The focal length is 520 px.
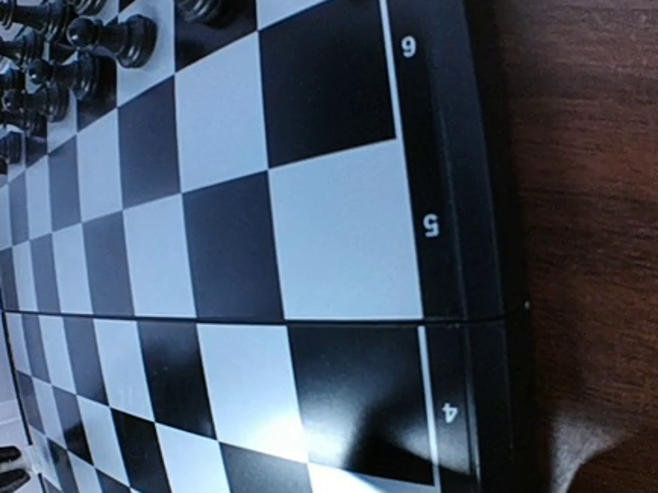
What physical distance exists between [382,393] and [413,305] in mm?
19

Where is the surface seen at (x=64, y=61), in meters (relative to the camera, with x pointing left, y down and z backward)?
(0.103, -0.070, -0.172)

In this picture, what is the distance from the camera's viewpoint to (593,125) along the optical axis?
0.264 ft

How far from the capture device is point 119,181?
0.148 m

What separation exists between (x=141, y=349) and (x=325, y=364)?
0.236 ft

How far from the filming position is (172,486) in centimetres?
14.7

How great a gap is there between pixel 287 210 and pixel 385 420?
1.82 inches

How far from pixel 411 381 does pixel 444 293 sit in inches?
0.71

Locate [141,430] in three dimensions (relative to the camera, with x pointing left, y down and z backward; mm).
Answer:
(63, 59, -155)

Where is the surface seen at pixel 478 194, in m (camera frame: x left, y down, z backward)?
(-0.024, -0.008, -0.081)

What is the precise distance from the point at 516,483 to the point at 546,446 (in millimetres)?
12

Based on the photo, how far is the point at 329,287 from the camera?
0.100 meters

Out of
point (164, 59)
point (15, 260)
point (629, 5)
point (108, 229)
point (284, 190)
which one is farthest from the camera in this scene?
point (15, 260)

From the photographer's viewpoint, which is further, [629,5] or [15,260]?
[15,260]

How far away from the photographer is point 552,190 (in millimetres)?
87

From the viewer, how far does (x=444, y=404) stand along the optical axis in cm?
8.7

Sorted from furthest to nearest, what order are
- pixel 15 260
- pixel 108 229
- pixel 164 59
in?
pixel 15 260, pixel 108 229, pixel 164 59

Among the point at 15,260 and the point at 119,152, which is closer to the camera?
the point at 119,152

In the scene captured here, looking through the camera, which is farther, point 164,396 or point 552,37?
point 164,396

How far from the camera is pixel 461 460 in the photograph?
85 mm

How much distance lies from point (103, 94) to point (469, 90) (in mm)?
123

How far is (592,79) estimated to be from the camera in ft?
0.262

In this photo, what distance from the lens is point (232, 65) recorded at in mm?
113
